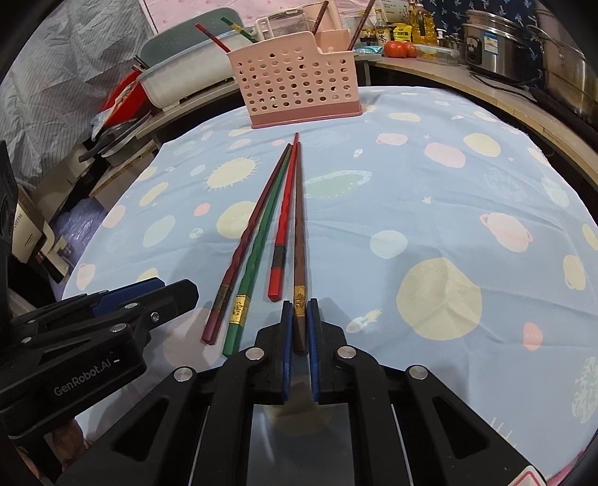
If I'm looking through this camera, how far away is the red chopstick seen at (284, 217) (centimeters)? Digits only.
17.6
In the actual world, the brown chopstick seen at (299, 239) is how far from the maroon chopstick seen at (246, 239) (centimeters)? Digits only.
4.1
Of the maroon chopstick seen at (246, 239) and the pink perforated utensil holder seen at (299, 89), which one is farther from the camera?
pink perforated utensil holder
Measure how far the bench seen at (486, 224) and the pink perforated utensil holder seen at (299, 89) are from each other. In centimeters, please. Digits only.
29.7
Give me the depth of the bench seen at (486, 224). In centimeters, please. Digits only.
13.3
